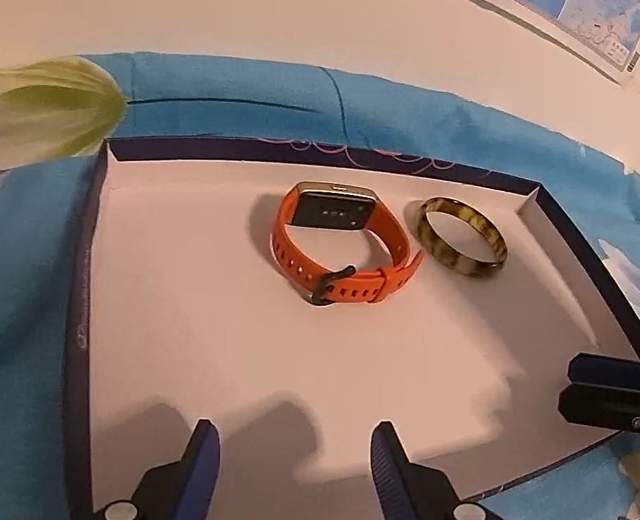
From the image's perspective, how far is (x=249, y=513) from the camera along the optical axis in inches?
4.55

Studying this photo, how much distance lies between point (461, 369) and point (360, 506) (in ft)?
0.271

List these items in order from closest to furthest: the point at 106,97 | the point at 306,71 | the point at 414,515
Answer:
the point at 414,515 < the point at 106,97 < the point at 306,71

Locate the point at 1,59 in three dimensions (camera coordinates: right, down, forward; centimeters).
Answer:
(-20.7, -14.7, 20.4)

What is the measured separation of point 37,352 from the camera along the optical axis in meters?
0.131

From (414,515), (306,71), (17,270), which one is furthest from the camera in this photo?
(306,71)

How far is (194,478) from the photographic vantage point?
8.7 cm

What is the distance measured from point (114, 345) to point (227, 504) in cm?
7.1

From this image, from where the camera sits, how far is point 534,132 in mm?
382

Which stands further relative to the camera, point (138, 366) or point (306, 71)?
point (306, 71)

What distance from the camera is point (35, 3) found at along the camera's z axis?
0.627 ft

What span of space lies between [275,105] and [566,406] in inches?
9.90

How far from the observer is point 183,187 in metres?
0.213

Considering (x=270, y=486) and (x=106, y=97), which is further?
(x=106, y=97)

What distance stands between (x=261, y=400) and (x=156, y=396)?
0.124 ft

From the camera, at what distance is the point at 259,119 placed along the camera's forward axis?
0.928 ft

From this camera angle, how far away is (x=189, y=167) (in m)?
0.211

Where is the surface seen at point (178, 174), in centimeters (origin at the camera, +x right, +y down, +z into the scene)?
(-7.2, -4.6, 21.1)

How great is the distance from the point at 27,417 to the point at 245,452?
7.9 cm

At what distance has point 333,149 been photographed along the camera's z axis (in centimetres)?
23.4

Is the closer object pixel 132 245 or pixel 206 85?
pixel 132 245

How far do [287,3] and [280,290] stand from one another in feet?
0.673

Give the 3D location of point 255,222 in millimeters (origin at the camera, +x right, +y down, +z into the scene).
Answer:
(-32, -19, 211)
